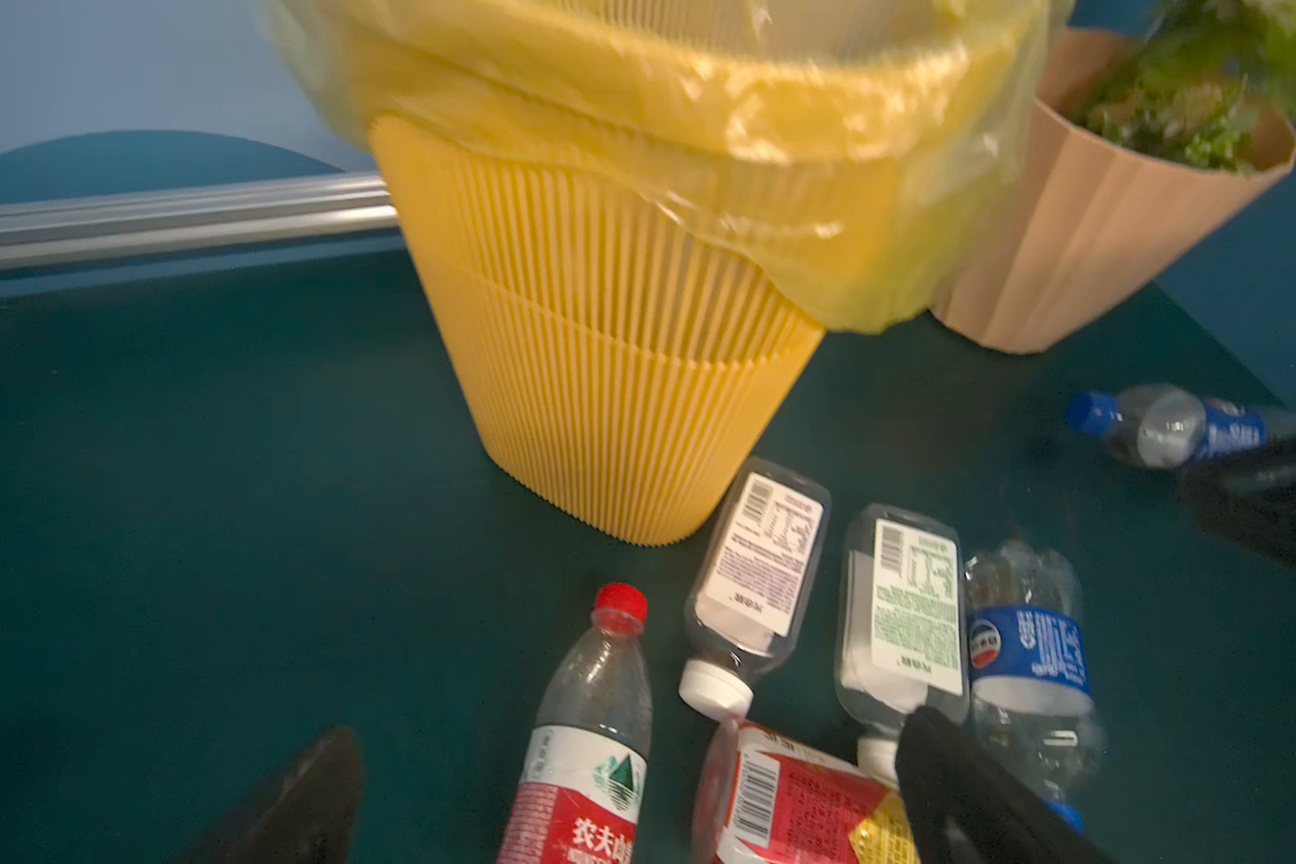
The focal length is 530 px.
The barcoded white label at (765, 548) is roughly 5.6 cm across.
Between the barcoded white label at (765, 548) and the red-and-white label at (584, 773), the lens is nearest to the red-and-white label.
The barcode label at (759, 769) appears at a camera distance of 25.9 cm.
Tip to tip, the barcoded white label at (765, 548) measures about 8.9 cm.
